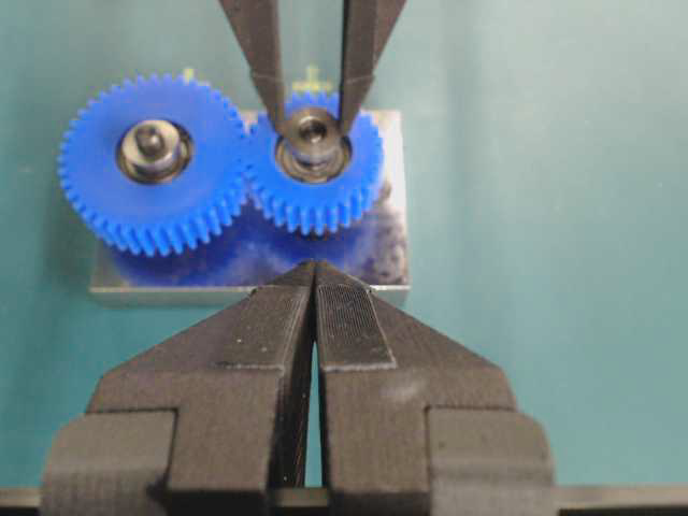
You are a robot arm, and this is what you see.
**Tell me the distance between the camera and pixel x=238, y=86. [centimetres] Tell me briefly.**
It's roughly 34.8 centimeters from the lens.

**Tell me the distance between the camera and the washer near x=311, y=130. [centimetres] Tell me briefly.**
It's roughly 26.4 centimeters from the lens.

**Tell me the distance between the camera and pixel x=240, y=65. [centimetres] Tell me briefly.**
It's roughly 35.4 centimeters from the lens.

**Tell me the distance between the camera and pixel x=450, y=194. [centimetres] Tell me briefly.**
It's roughly 32.2 centimeters from the lens.

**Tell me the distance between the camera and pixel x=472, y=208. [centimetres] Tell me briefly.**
It's roughly 31.9 centimeters from the lens.

